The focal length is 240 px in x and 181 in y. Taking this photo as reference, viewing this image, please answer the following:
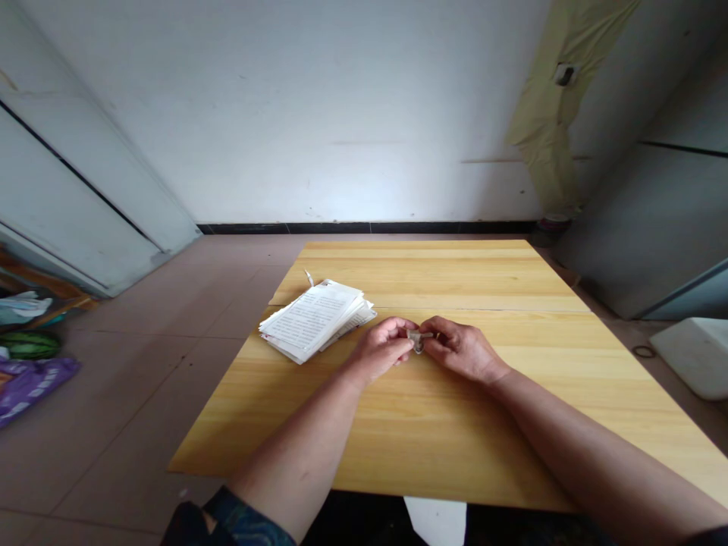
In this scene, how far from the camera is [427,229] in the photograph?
5.449ft

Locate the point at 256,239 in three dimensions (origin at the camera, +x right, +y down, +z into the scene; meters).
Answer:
(-0.836, -0.347, 1.868)

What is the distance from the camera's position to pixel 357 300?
443 mm

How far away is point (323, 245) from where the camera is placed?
0.67 meters

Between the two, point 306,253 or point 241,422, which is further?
point 306,253

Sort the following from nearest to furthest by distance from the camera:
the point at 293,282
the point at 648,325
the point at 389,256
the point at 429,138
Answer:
1. the point at 293,282
2. the point at 389,256
3. the point at 648,325
4. the point at 429,138

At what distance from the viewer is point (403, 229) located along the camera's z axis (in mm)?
1678

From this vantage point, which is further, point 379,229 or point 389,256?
point 379,229

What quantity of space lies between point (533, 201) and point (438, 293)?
1404 mm

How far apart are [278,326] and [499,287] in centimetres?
43.1

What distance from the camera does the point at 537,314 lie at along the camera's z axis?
0.42 m

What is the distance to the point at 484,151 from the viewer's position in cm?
123.4

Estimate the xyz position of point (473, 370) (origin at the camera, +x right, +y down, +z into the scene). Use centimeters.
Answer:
(13.0, 15.4, 28.3)

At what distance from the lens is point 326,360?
1.235 ft

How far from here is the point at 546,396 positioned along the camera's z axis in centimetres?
25.5

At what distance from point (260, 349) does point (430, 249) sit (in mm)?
475

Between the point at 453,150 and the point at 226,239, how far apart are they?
178.3cm

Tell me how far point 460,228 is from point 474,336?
5.027ft

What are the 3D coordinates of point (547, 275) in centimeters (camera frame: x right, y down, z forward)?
(39.1, 0.6, 49.9)

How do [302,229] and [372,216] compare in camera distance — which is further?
[302,229]

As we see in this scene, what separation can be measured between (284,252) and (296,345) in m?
1.36

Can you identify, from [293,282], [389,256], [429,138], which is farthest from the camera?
[429,138]

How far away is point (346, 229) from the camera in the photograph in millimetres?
1720
